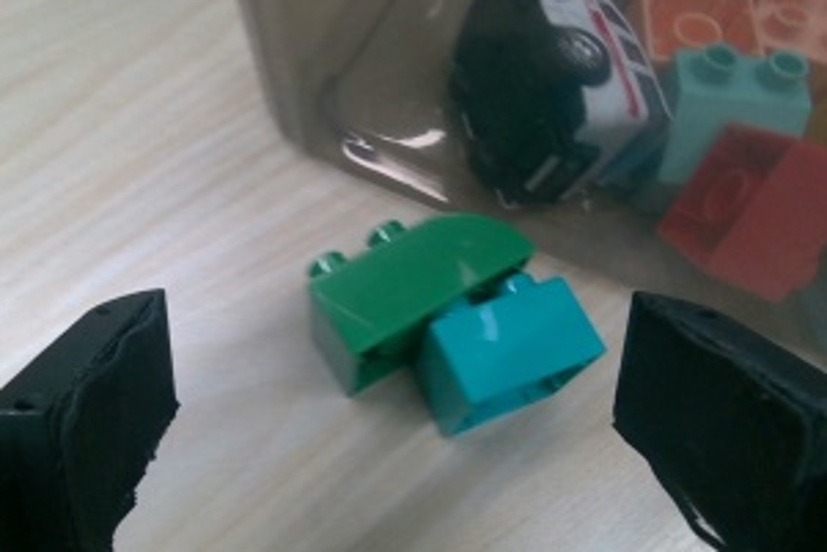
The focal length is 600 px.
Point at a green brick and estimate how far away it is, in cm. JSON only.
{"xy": [408, 289], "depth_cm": 12.7}
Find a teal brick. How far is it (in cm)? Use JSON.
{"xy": [509, 350], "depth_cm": 12.1}
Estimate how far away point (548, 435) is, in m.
0.14
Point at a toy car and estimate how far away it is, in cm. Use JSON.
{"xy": [550, 78], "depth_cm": 13.6}
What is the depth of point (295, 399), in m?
0.15
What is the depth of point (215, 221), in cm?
17.0
